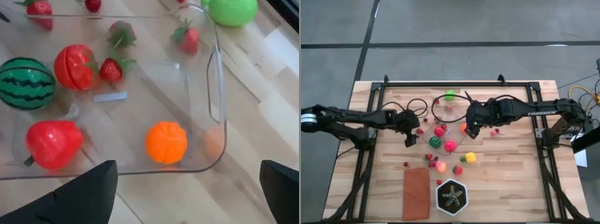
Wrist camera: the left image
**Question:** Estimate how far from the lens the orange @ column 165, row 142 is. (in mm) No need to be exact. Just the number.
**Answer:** 278

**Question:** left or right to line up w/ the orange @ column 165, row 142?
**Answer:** left

